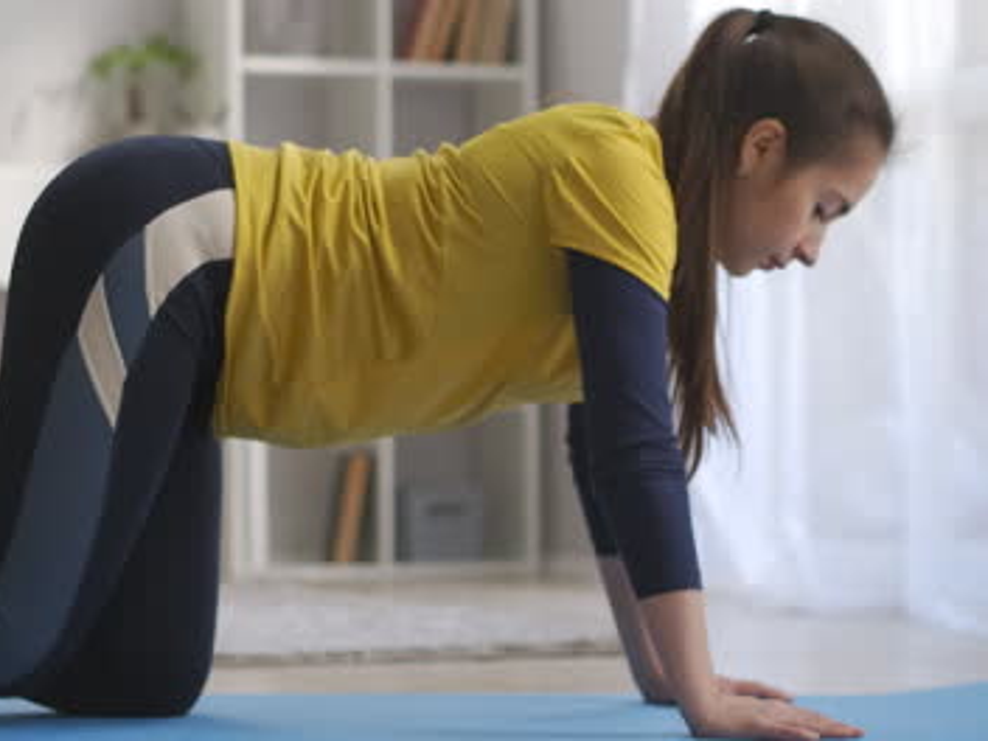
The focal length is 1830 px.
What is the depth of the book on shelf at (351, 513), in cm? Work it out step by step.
Edges: (359, 449), (343, 564)
Real size ≈ 28.2 cm
Size in pixels = √((359 - 343)² + (564 - 449)²) = 116 px
Distance from the camera = focal length × real size / size in pixels = 1830 × 28.2 / 116 = 444.9 cm
